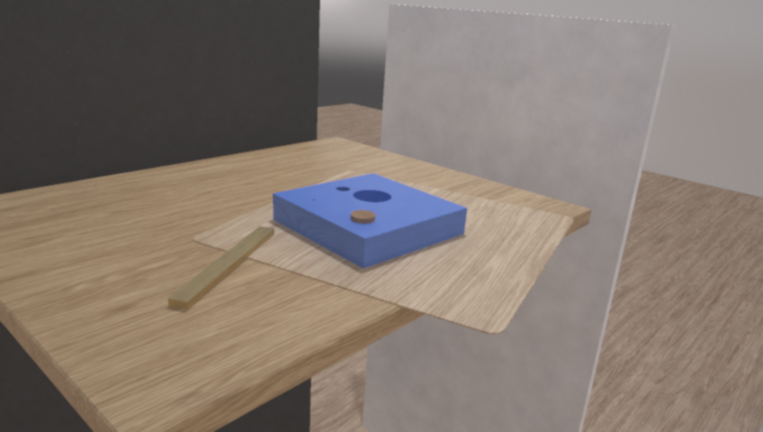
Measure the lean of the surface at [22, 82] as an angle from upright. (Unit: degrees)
0
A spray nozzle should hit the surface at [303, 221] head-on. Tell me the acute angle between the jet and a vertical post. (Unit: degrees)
90
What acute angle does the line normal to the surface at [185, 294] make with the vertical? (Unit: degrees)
0
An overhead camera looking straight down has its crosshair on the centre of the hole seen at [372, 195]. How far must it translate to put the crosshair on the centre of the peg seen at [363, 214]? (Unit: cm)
9.4
